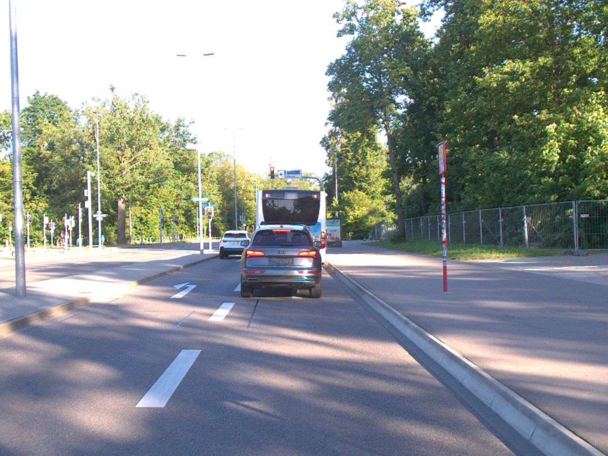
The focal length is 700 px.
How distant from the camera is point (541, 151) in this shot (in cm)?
3238

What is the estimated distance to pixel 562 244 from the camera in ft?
96.6

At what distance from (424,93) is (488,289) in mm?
40178

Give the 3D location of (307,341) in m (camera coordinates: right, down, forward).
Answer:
(0.04, 1.52, 9.85)

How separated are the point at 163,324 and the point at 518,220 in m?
28.2

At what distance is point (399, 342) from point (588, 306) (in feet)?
11.8

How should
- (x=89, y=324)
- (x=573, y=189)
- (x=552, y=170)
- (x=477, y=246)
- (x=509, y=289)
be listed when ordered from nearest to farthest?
(x=89, y=324) < (x=509, y=289) < (x=573, y=189) < (x=552, y=170) < (x=477, y=246)

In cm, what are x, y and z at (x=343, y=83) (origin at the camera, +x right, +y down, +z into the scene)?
(311, -1075, 5509)

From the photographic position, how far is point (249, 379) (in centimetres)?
734

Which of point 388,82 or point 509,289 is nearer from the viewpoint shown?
point 509,289

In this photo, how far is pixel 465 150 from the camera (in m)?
47.3

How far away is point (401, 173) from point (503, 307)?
54.9 m

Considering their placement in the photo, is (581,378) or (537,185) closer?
(581,378)

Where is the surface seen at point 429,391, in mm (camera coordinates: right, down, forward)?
(1233, 1537, 6940)

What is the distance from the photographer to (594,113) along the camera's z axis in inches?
1157

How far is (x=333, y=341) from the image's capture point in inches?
389

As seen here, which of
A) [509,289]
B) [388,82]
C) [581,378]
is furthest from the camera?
[388,82]

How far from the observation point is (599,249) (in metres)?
28.5

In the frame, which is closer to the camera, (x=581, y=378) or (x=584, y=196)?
(x=581, y=378)

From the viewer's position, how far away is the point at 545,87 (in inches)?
1325

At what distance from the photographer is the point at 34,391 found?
22.0 feet

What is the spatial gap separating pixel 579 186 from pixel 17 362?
2534cm

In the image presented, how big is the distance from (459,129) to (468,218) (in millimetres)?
5190
